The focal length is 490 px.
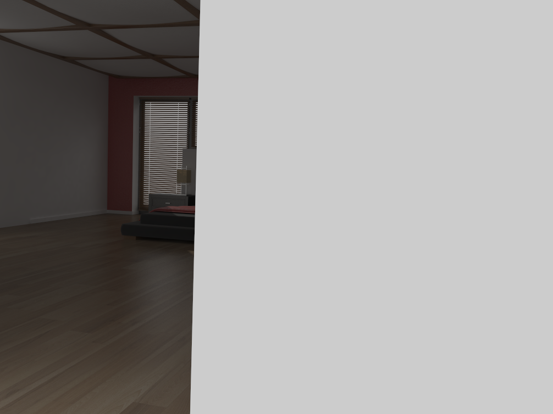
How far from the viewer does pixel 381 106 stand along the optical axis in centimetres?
134

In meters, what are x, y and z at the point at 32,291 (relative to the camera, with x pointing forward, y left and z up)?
(3.45, 1.72, -0.60)

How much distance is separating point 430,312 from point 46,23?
5.23 m

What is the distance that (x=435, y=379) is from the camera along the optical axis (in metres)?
1.35

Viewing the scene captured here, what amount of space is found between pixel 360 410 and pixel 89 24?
508cm

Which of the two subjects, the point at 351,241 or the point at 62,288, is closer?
the point at 351,241

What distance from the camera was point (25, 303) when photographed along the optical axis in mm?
3141

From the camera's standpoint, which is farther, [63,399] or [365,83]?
[63,399]

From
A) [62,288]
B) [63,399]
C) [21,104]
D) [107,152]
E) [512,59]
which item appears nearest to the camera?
[512,59]

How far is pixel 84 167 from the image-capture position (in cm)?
814

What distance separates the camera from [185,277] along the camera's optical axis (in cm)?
406

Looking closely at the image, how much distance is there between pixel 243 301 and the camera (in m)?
1.48

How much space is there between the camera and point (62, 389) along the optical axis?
6.53ft

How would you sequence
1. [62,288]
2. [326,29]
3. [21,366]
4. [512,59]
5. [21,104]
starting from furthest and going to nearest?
[21,104] → [62,288] → [21,366] → [326,29] → [512,59]

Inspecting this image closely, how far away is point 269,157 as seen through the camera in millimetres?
1426

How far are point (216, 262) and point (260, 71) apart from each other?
0.59 m

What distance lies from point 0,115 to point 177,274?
3986 millimetres

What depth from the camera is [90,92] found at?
26.8 feet

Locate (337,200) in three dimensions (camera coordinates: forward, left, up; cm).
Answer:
(138, -17, 2)

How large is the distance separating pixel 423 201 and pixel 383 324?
364 mm

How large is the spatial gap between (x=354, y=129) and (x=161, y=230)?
15.5ft

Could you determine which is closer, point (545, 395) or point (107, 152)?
point (545, 395)

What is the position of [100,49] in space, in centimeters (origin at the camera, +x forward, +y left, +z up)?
(613, 221, 198)
